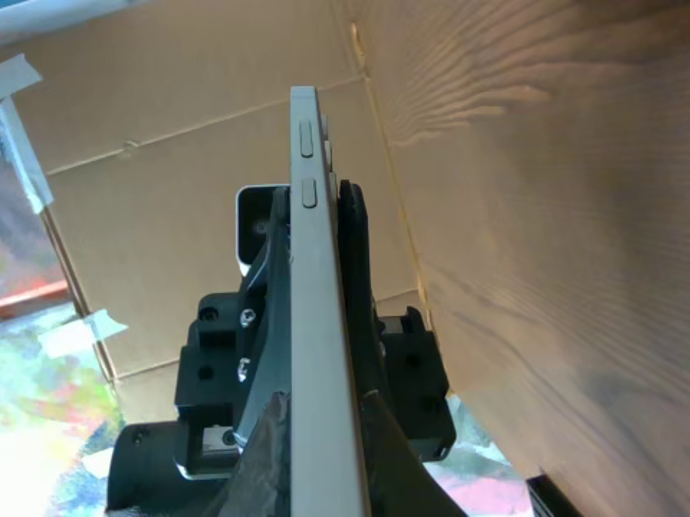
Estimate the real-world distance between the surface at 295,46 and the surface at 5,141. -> approx. 20.0 inches
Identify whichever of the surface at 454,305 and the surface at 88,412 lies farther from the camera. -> the surface at 88,412
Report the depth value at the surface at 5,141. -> approx. 28.8 inches
